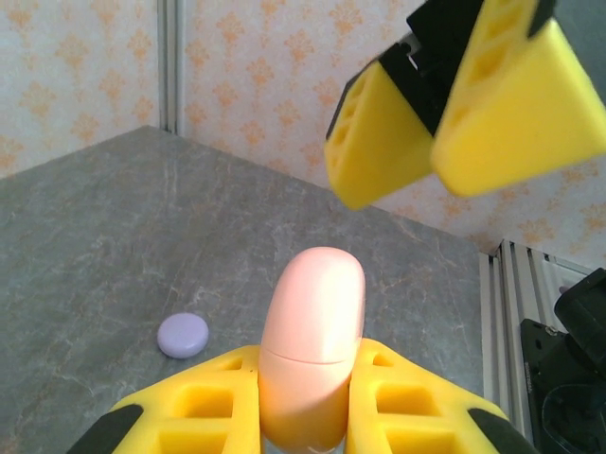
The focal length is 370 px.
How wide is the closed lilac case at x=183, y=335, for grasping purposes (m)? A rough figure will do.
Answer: Around 0.05m
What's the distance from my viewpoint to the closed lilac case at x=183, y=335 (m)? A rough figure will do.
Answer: Around 0.36m
